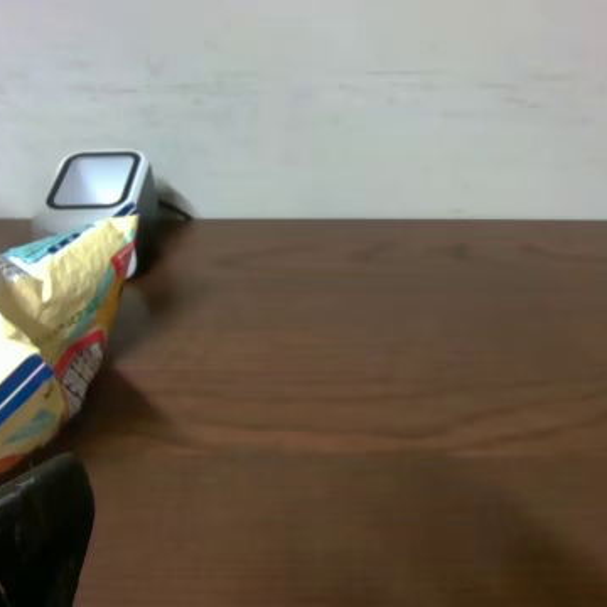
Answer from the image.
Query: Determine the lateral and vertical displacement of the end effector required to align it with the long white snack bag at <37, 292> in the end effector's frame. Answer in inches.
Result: The alignment correction needed for the long white snack bag at <37, 292> in the gripper's frame is 7.4 inches to the left and 2.1 inches down.
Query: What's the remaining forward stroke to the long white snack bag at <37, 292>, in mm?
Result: Along the tool axis, the long white snack bag at <37, 292> sits beyond the tool tip by 214 millimeters.
